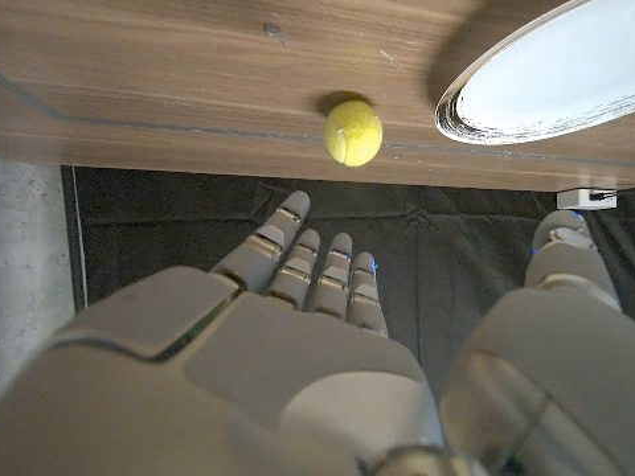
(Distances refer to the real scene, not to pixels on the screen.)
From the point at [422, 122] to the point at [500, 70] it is 12 centimeters.
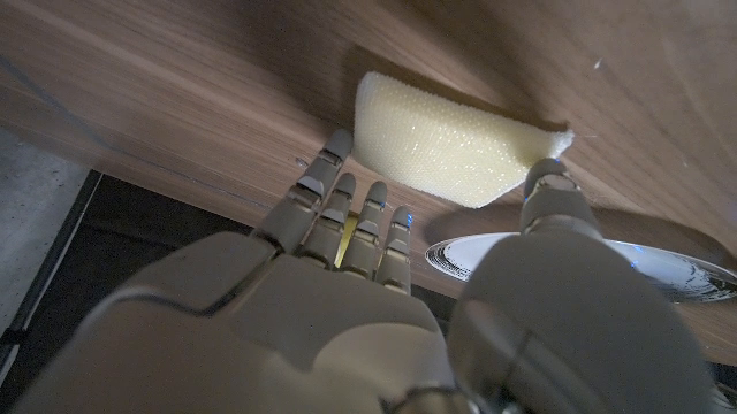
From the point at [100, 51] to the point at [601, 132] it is 29 centimeters.
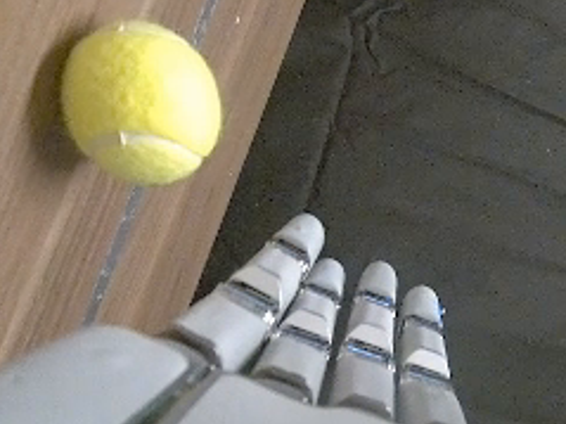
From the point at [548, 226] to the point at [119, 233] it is 50 centimeters.
